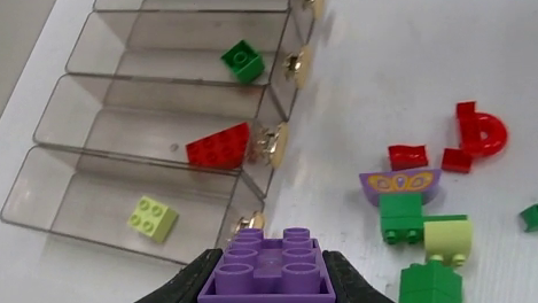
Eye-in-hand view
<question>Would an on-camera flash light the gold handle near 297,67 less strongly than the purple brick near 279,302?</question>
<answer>yes</answer>
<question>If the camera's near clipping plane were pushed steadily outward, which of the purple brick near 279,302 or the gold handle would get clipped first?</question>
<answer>the purple brick</answer>
